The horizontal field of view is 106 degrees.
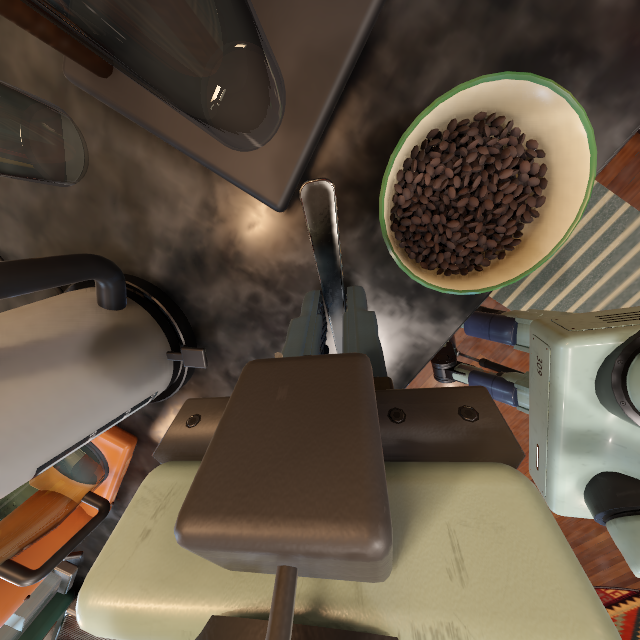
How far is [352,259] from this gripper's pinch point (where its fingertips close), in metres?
0.120

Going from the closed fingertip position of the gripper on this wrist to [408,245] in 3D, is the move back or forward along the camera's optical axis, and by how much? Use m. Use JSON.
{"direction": "forward", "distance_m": 0.057}

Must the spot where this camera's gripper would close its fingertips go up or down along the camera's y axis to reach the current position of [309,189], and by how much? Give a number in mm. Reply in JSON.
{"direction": "up", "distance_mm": 53}

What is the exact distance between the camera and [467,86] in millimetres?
155

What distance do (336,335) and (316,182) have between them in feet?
0.304

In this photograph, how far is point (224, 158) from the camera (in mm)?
227

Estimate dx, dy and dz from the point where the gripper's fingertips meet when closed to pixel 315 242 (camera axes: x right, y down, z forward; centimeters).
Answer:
(-1.3, -3.2, -3.0)

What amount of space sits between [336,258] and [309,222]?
0.078 ft

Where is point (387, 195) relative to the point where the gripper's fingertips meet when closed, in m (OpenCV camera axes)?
(0.043, -0.091, 0.035)

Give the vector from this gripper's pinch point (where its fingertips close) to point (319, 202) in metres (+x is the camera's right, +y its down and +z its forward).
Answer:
(-0.011, -0.048, -0.041)

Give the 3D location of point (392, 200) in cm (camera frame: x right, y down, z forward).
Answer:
(6.2, -10.2, 20.5)

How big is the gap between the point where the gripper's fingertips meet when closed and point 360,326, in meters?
0.047

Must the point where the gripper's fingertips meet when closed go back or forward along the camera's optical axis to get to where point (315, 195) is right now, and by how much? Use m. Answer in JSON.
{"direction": "back", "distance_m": 0.043}

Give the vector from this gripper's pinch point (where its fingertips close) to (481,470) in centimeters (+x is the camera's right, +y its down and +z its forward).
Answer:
(2.4, 4.1, -10.6)

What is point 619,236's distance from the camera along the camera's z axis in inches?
38.67

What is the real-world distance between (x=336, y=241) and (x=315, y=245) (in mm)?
11

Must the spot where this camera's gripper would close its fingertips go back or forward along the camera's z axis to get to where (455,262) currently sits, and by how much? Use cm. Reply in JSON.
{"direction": "forward", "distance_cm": 5.9}

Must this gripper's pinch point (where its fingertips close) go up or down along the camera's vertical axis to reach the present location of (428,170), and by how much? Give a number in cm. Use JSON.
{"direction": "up", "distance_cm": 11.2}

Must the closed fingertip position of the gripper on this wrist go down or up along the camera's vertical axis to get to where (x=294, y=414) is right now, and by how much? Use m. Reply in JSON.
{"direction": "down", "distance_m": 0.027}

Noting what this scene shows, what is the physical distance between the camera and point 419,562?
1.63 inches
